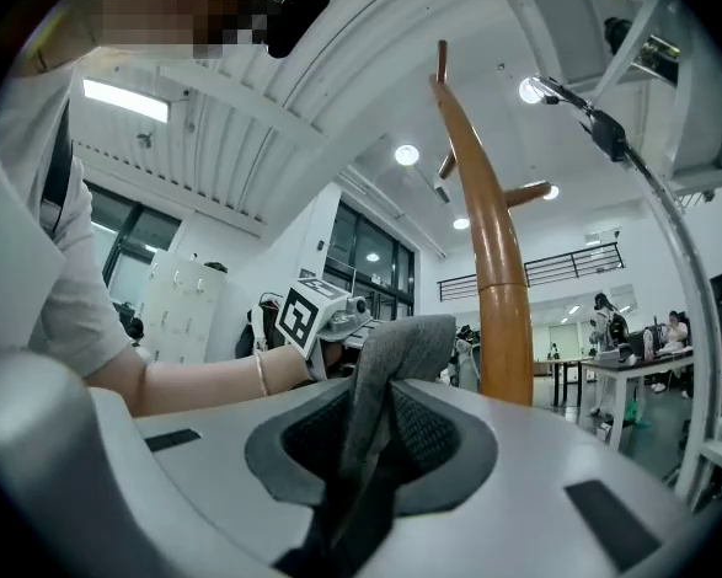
Query: Range to the spot at pixel x=272, y=333?
Result: I'd estimate 2.46 m.
Query: Compared with the spot at pixel x=408, y=165, is the spot at pixel x=204, y=331 closer to the camera? (yes/no)
Result: yes
Query: Tell me if the spot at pixel x=415, y=199 is farther away than the spot at pixel x=298, y=123. (yes/no)
Result: yes
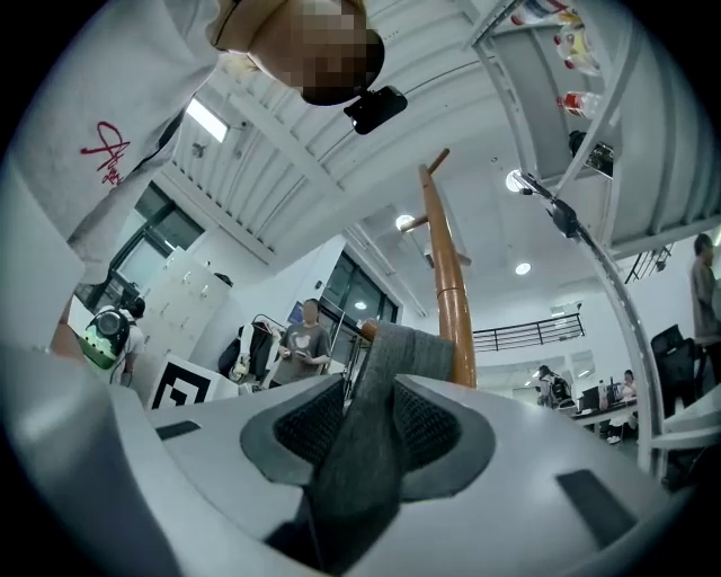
Query: Range to the spot at pixel x=385, y=316?
Result: I'd estimate 5.82 m.
Query: Compared with the spot at pixel x=472, y=216, is the spot at pixel x=261, y=335 closer to the camera? (yes/no)
Result: yes
Query: Tell me if the spot at pixel x=268, y=233 is farther away than the spot at pixel x=356, y=165. (yes/no)
Result: yes
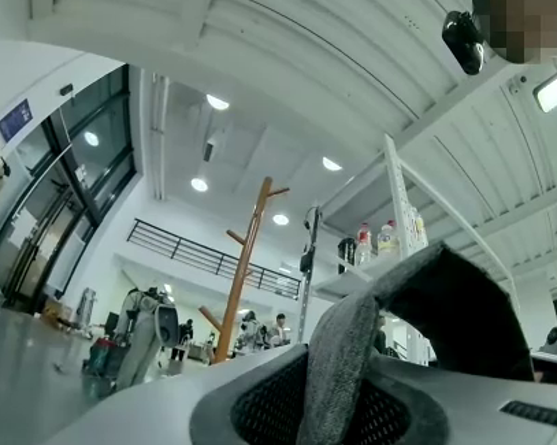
Query: Range to the spot at pixel x=431, y=203?
Result: I'd estimate 0.90 m.
Query: Compared with the spot at pixel x=460, y=177, is the spot at pixel x=178, y=122 closer to the camera? (yes/no)
Result: no
Query: Tell me if the spot at pixel x=300, y=115 is farther away than the spot at pixel x=416, y=164. (yes/no)
Result: no
